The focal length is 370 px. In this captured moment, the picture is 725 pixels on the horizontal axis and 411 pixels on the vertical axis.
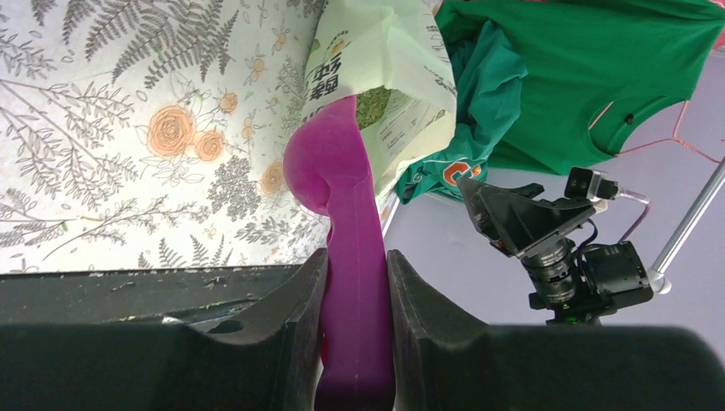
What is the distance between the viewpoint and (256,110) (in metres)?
0.343

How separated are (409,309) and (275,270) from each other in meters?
0.436

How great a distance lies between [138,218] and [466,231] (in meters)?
0.749

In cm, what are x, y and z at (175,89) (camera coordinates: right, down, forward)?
(-13.5, -8.6, 26.0)

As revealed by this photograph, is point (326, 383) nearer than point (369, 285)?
Yes

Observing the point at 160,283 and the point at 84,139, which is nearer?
the point at 84,139

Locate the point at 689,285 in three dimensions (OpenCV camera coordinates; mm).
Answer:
(652, 152, 727)

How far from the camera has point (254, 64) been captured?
316 millimetres

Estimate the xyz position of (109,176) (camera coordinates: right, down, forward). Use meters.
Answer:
(-0.170, -0.022, 0.243)

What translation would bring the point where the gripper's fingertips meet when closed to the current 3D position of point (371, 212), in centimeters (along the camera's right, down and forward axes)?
(0.5, -1.7, 0.5)

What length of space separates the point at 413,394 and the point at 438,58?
10.84 inches

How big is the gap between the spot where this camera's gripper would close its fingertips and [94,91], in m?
0.192

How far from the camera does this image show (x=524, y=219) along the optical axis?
0.404 meters

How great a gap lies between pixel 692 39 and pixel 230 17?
62.5 centimetres

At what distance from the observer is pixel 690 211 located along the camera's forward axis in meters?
0.645

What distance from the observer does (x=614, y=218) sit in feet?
2.559

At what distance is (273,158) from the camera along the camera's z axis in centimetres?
39.4

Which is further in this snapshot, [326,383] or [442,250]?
[442,250]

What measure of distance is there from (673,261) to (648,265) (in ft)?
0.148

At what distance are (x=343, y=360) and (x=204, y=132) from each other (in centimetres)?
25.0

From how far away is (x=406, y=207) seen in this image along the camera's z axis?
0.941m

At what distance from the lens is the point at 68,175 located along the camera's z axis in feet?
0.724

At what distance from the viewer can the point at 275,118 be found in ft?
1.217

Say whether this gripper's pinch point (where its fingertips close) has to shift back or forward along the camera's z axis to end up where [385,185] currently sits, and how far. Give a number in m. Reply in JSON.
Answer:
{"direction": "forward", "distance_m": 0.142}

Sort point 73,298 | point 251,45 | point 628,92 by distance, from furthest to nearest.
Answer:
point 628,92 > point 251,45 > point 73,298

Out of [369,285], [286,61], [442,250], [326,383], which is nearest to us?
[326,383]

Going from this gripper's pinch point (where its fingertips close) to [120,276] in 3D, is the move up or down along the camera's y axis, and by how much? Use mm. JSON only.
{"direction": "down", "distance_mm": 34}
